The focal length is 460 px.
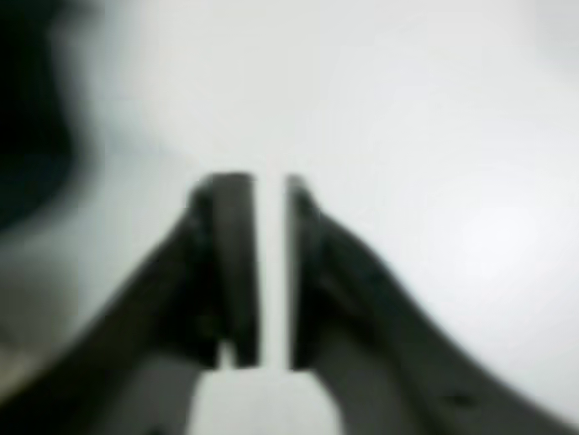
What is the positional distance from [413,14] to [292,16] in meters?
0.061

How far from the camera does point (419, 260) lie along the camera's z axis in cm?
20.9

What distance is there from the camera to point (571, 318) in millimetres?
215

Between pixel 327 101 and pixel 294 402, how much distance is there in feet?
0.440

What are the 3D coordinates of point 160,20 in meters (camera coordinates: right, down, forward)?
(-0.059, -0.090, 0.213)

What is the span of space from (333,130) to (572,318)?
140 millimetres

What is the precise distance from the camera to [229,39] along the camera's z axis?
0.217 metres

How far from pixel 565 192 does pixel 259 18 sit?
169 millimetres

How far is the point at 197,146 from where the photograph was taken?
0.665 feet

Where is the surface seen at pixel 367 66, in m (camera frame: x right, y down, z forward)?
(0.037, -0.072, 0.226)

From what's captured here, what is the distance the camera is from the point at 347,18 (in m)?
0.229

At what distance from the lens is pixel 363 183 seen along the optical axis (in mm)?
213

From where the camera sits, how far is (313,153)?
0.211m

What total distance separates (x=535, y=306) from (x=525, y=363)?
0.086ft

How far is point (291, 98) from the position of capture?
216 mm

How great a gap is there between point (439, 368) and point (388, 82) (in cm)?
18.6

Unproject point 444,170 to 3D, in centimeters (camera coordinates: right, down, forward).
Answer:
(7.2, -2.2, 22.1)

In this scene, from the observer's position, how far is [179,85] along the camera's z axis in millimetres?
208
